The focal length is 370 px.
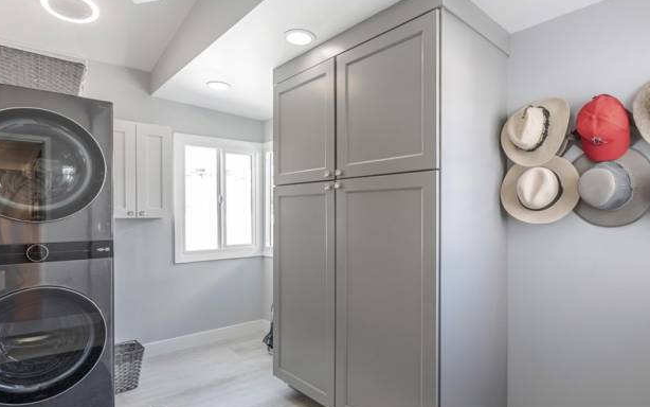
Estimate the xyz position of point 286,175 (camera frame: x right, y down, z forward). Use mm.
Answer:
(-253, -181, 2394)

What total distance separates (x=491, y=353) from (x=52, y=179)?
7.88 feet

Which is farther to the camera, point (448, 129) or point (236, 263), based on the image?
point (236, 263)

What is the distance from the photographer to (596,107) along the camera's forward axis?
1684mm

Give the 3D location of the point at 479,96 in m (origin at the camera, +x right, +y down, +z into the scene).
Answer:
(0.74, -0.51, 1.84)

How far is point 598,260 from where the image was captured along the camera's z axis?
1.77m

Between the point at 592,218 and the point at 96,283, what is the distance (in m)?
2.51

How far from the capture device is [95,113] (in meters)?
2.00

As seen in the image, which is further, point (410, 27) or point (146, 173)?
point (146, 173)

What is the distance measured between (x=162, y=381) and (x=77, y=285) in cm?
110

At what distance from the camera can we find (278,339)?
2468 millimetres

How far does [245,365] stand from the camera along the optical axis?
115 inches

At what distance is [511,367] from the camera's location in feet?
6.70

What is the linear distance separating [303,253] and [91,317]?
1.20m

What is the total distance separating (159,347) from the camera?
122 inches

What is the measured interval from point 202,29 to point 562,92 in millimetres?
2022

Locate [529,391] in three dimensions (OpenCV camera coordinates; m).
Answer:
(1.06, 0.97, 1.98)

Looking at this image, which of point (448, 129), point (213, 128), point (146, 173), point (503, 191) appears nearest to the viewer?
point (448, 129)

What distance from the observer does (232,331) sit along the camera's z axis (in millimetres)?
3543

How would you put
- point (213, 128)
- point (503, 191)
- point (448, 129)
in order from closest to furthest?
point (448, 129), point (503, 191), point (213, 128)

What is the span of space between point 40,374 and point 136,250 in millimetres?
1282

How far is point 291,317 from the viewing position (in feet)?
7.76

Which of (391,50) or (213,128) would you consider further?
(213,128)
